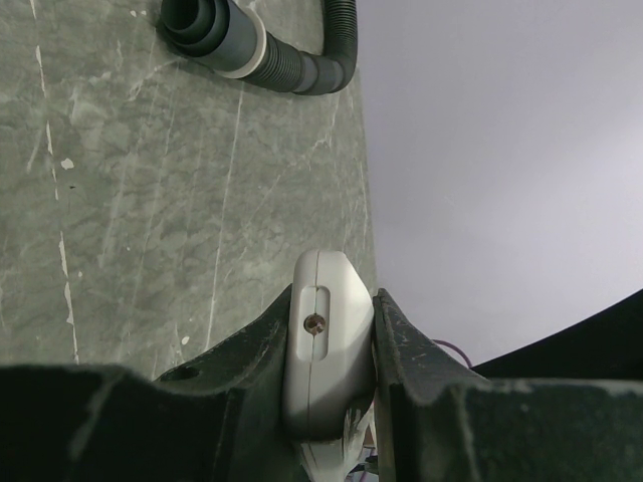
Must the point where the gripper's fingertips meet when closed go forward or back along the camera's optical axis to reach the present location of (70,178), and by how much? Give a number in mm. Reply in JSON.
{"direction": "forward", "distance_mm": 102}

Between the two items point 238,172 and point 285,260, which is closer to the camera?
point 238,172

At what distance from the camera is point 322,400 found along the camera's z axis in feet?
0.32

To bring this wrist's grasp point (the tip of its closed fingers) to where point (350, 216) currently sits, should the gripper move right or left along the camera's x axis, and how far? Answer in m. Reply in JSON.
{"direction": "right", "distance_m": 0.039}

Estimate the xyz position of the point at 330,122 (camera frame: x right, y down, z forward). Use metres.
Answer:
(0.014, -0.172, 0.627)

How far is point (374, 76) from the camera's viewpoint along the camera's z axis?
806mm

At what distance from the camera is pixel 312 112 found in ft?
1.88

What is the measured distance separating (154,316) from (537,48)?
2.377 ft

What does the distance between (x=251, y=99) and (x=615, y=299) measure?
65.3 centimetres

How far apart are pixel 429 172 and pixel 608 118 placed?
0.991 feet

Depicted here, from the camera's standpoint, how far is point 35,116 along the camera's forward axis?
0.24 m

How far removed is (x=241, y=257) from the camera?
39.9 cm

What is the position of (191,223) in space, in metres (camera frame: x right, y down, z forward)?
(-0.098, -0.013, 0.340)

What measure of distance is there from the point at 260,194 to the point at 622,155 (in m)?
0.60

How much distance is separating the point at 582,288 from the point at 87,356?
0.72 m

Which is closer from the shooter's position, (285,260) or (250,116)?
(250,116)

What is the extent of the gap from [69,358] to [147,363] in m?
0.06

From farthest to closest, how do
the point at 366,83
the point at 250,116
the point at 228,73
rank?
1. the point at 366,83
2. the point at 250,116
3. the point at 228,73

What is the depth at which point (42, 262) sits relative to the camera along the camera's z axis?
0.767 ft

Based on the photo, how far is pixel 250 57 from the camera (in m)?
0.35

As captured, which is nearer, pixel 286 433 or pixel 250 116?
pixel 286 433

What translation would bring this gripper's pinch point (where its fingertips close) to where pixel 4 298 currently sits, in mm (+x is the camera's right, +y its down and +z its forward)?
(-156, 9, 67)

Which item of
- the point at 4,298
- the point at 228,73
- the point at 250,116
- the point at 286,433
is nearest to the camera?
the point at 286,433

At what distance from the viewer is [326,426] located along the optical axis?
0.10 m

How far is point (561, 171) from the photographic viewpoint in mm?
696

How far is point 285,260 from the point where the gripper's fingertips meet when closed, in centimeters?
33.1

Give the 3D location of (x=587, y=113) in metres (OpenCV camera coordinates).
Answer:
(0.438, -0.210, 0.676)
